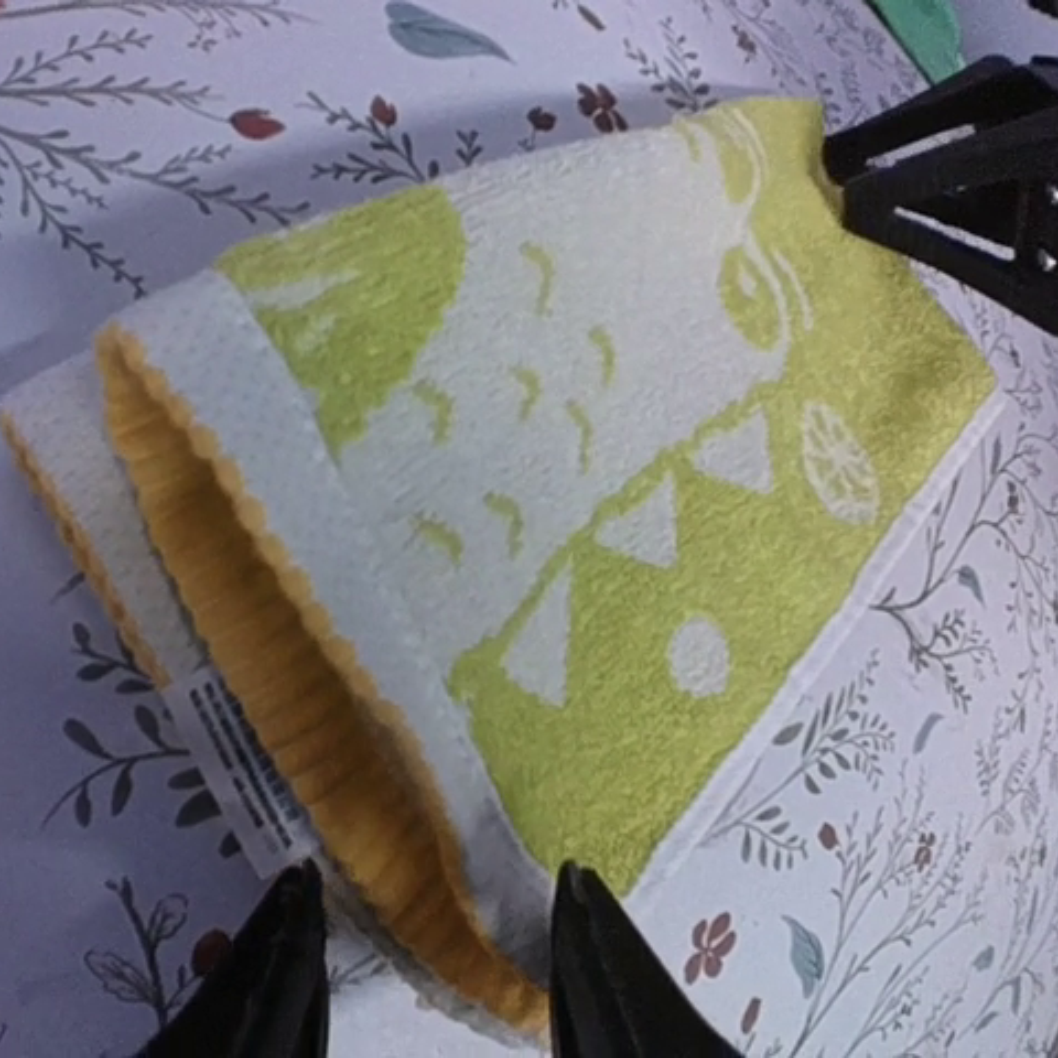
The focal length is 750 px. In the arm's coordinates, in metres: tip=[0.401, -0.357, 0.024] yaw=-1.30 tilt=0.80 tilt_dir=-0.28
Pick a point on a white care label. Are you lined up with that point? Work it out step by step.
White care label: pixel (258, 805)
Spot straight below the gripper: (439, 899)
Error right in the picture ≈ -0.022 m
Error up in the picture ≈ 0.012 m
Picture right, in the arm's axes = (cos(yaw), sin(yaw)) = (cos(-1.30), sin(-1.30)) = (0.267, -0.964)
Picture up, in the arm's axes = (-sin(yaw), cos(yaw)) = (0.964, 0.267)
Move = error right × picture right + error up × picture up = -0.022 × (0.267, -0.964) + 0.012 × (0.964, 0.267) = (0.006, 0.024) m
New position = tip + move = (0.401, -0.357) + (0.006, 0.024) = (0.407, -0.333) m
Length of the move = √(0.006² + 0.024²) = 0.025 m
Lined up (within 0.02 m)? 0.025 ≥ 0.02, so no
